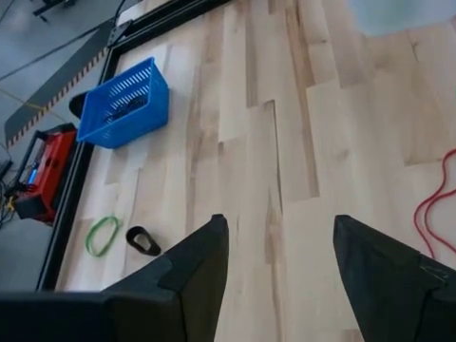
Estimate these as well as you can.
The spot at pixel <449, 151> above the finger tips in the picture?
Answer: Yes.
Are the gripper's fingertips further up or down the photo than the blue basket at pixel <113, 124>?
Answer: The gripper's fingertips are further down in the photo.
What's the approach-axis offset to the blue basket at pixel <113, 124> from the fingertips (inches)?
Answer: Still 14.6 in.
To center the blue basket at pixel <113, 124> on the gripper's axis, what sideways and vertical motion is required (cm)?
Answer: You'd move 22.8 cm left and 3.4 cm down.
